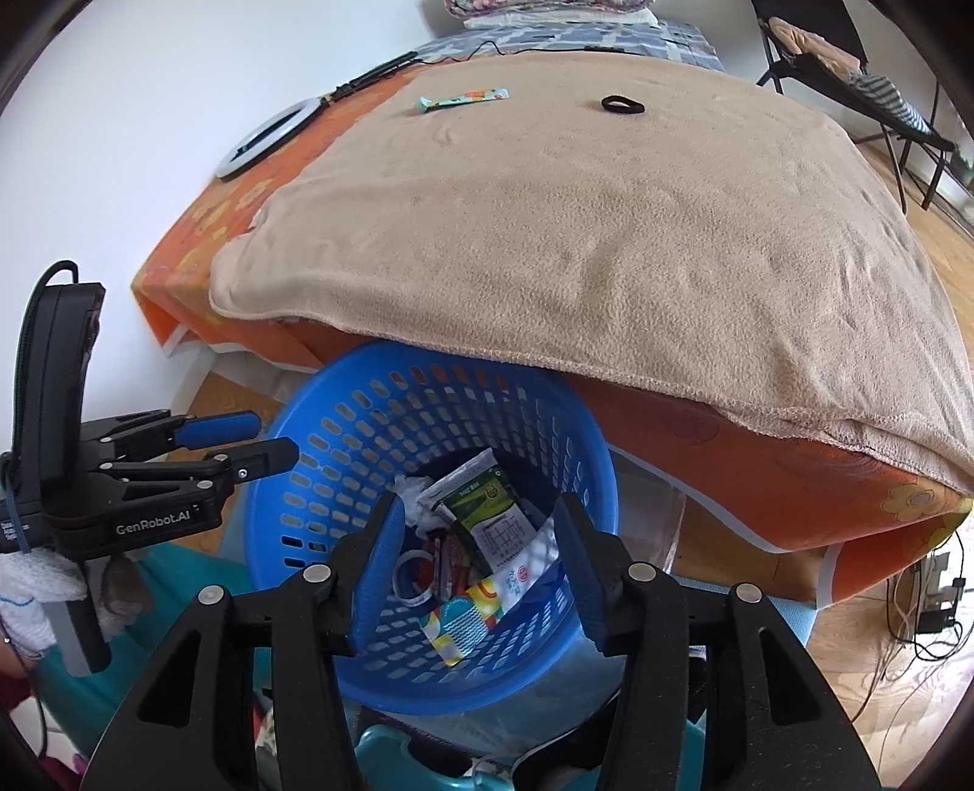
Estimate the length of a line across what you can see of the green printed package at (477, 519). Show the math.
Real size ≈ 7.3 cm
Edges: (455, 534), (516, 494)
Size in pixels = √((516 − 455)² + (534 − 494)²) = 73 px
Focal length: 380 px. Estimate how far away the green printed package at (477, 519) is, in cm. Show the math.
Depth = focal length × real size ÷ size in pixels = 380 × 7.3 ÷ 73 = 38.0 cm
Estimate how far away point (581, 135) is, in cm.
23.4
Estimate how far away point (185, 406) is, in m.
0.690
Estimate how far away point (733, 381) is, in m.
0.138
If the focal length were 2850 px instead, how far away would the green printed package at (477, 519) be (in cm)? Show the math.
Depth = focal length × real size ÷ size in pixels = 2850 × 7.3 ÷ 73 = 285.0 cm
